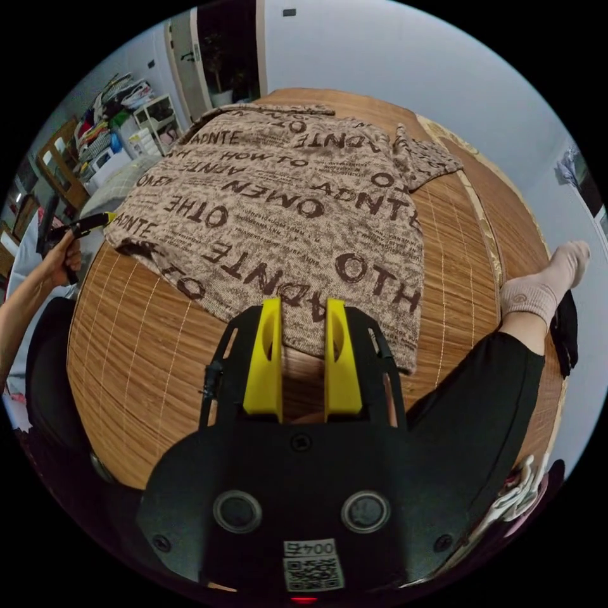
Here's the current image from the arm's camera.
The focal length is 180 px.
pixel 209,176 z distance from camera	28.2 cm
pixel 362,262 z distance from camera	22.4 cm
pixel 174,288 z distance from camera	21.6 cm
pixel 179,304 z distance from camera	20.9 cm
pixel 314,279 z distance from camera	21.7 cm
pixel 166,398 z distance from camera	17.5 cm
